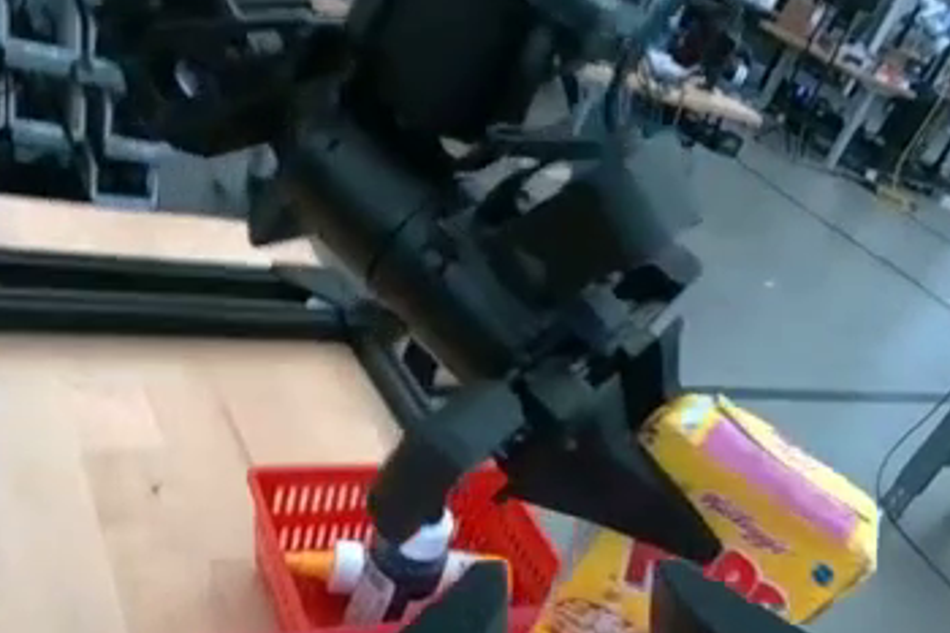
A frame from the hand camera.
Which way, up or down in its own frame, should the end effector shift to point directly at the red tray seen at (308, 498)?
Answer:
down
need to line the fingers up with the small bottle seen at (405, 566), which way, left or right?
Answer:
left
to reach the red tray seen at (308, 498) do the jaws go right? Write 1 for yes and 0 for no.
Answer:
0
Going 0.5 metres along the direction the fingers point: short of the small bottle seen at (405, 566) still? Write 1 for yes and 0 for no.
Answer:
0
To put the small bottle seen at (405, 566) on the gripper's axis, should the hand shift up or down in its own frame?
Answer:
down
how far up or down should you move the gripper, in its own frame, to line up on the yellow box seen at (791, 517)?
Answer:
down by 0.068 metres
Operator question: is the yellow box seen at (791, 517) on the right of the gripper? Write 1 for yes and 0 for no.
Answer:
1
